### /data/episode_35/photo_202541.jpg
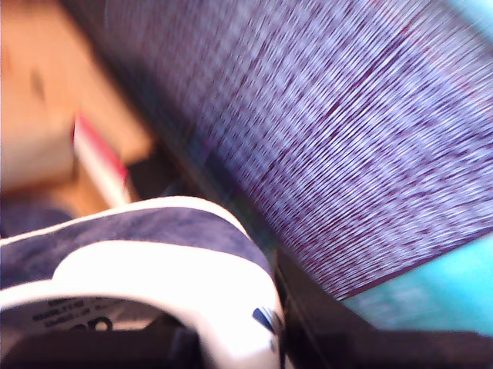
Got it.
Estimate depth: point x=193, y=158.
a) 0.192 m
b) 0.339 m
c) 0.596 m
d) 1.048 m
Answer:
b
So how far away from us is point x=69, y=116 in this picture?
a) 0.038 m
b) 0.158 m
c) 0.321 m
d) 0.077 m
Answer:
c
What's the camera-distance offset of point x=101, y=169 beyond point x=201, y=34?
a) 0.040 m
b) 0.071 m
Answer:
b
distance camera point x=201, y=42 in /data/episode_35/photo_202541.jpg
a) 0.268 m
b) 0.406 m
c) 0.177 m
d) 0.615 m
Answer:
a
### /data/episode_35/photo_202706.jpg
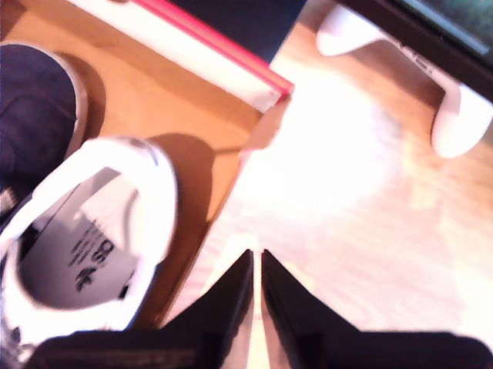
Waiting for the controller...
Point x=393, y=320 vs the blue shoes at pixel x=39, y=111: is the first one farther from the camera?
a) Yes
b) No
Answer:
a
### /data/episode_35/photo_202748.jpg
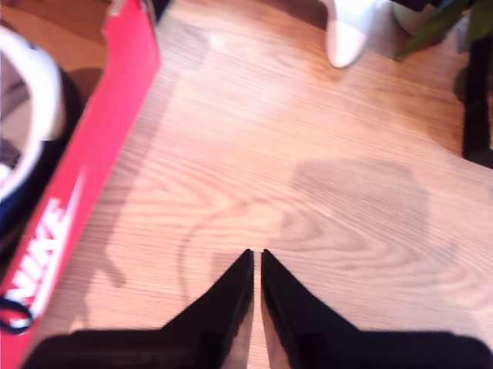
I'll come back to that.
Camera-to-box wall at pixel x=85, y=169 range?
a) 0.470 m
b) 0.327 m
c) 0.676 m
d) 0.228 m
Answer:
d
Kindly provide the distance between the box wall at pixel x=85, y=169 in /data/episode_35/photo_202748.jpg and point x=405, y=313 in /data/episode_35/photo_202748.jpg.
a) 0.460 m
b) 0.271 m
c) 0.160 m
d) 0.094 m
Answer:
b
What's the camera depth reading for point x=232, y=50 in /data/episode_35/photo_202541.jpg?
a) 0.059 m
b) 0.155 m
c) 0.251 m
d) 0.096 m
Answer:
c
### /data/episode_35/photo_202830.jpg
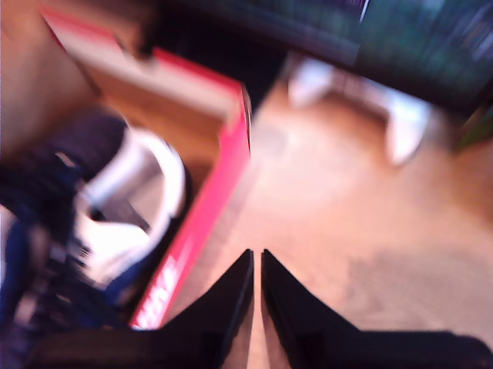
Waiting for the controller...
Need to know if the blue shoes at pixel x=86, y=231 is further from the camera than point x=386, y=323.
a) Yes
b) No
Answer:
b
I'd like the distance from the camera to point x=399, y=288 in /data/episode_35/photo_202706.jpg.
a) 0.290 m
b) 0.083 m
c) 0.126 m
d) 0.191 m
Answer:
a
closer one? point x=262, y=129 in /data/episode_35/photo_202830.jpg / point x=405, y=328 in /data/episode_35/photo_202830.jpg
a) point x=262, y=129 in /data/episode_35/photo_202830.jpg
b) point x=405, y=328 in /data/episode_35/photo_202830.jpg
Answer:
b
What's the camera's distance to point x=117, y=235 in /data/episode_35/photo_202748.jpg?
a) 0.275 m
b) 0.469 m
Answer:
a
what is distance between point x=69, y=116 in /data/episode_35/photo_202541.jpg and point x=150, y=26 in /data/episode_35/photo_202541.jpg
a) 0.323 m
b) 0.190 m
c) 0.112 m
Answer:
c
